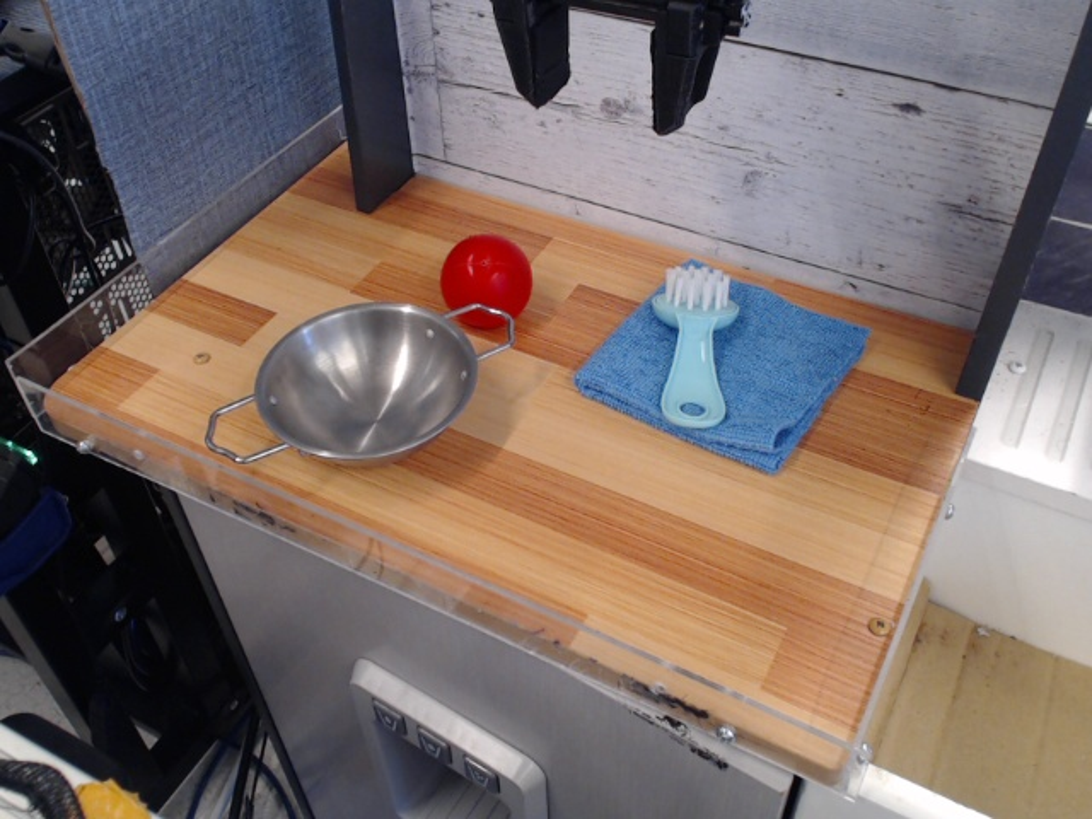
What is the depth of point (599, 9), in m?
0.36
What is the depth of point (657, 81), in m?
0.36
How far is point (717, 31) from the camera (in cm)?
34.8
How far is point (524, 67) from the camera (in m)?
0.39
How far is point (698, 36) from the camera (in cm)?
34.9
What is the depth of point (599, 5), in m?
0.36
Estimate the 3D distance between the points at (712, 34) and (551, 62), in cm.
7.4
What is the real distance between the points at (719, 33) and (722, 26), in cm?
0.3
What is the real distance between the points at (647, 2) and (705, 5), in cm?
2.1
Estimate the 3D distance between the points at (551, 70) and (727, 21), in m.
0.08
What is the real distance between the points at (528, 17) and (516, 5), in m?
0.007
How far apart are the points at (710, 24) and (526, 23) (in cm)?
6.9
